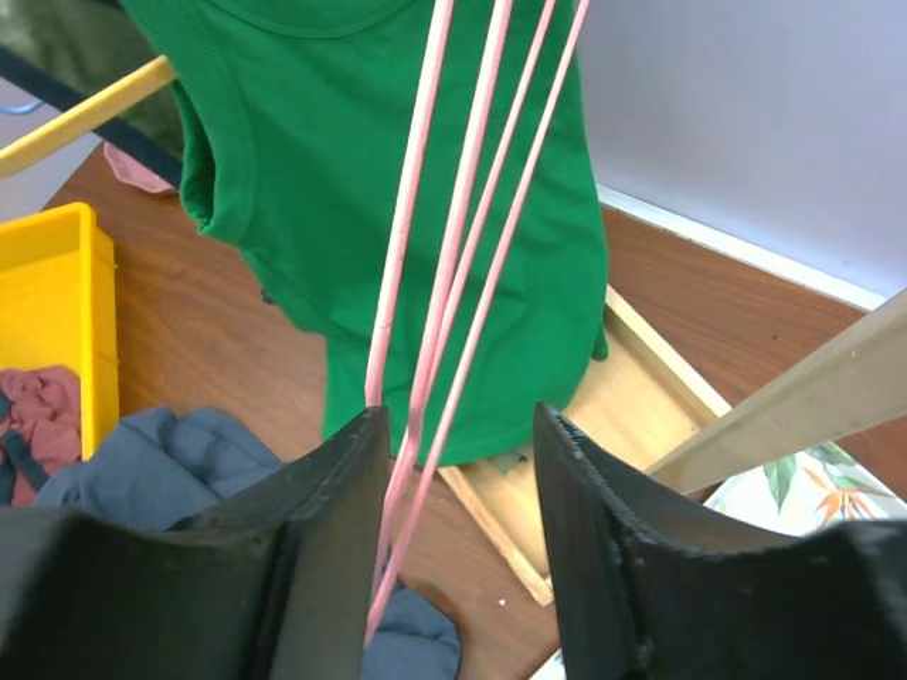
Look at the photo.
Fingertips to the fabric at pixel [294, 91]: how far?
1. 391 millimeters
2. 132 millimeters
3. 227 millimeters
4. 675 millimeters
3. 227 millimeters
